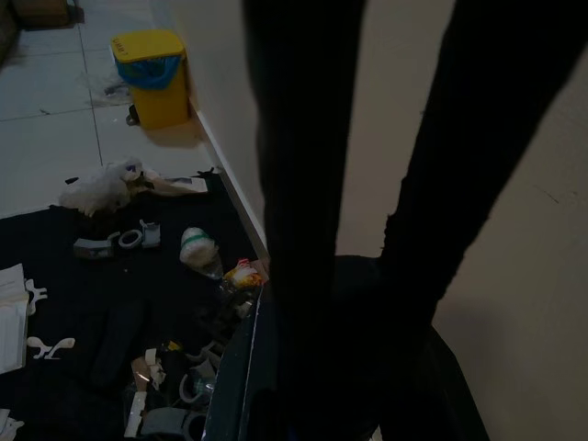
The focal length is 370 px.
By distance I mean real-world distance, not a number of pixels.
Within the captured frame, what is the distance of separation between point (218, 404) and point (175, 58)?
76.7 centimetres

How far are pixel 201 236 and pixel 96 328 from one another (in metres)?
0.172

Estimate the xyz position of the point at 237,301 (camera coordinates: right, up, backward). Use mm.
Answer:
(-70, -107, -467)

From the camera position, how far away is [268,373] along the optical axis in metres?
0.068

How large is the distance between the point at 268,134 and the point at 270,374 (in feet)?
0.141

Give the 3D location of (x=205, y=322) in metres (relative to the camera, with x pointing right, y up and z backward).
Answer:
(-0.107, -0.129, -0.456)

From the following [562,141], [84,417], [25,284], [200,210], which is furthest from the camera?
[200,210]

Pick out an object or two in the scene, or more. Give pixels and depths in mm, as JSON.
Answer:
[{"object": "bin", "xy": [152, 74], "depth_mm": 716}]

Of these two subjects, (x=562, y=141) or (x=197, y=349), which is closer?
(x=562, y=141)

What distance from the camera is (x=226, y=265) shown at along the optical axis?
1.773 feet

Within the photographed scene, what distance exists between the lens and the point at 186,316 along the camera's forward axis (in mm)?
477

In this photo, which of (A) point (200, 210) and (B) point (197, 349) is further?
(A) point (200, 210)

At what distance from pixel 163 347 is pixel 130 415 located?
75 millimetres

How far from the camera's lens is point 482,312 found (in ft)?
0.692

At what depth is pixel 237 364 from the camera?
71mm

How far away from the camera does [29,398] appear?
400mm

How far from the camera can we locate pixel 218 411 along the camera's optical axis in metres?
0.064

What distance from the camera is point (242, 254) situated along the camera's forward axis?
1.819 feet
